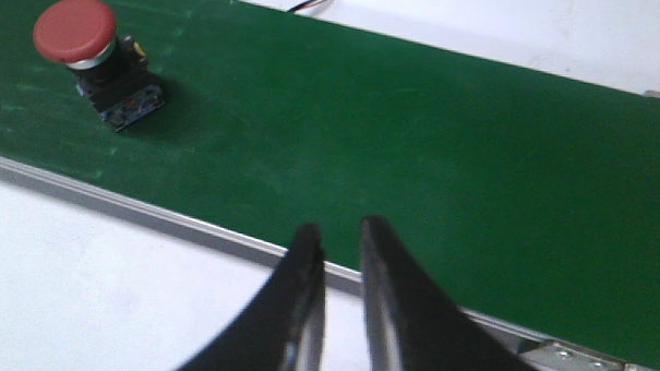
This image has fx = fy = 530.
horizontal and vertical gripper correction for the red button:
left: 12 cm, up: 2 cm
